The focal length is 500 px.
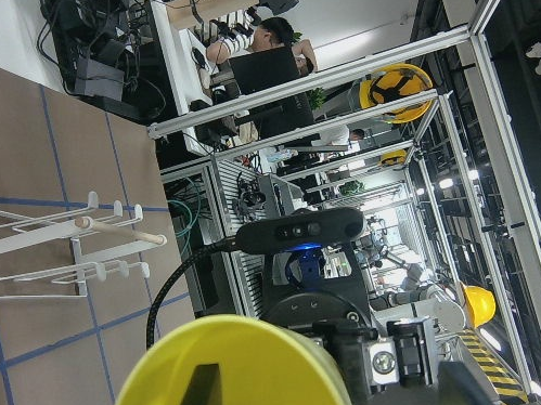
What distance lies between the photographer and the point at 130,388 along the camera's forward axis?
0.469ft

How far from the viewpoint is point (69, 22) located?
3.750 feet

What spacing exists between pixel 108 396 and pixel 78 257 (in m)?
0.26

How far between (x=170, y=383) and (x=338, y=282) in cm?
18.2

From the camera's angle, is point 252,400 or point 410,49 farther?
point 410,49

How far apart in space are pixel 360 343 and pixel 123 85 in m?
1.22

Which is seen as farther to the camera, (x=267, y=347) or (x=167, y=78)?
(x=167, y=78)

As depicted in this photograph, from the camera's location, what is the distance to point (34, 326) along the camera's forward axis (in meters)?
0.78

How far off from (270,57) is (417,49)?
103.3 centimetres

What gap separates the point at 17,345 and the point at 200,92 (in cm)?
156.8

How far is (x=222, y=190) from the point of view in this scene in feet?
6.35

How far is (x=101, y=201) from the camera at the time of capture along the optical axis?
3.529ft

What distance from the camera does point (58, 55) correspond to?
117.0 cm

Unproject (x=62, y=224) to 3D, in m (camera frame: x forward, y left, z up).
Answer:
(0.696, 0.283, -0.030)

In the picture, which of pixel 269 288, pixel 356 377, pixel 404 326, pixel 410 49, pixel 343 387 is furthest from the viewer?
pixel 410 49

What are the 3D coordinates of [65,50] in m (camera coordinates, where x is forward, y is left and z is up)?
(1.160, 0.466, 0.347)

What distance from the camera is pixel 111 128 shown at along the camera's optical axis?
121.1 centimetres

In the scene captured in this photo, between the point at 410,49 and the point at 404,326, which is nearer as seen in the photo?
the point at 404,326

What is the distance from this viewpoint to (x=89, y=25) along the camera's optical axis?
1.16 m

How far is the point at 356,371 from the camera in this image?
21.2 cm

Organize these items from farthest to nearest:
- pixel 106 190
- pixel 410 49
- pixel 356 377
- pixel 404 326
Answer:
pixel 410 49 → pixel 106 190 → pixel 404 326 → pixel 356 377

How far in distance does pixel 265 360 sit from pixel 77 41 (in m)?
1.19

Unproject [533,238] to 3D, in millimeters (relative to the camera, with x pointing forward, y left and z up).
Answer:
(1319, -708, -98)
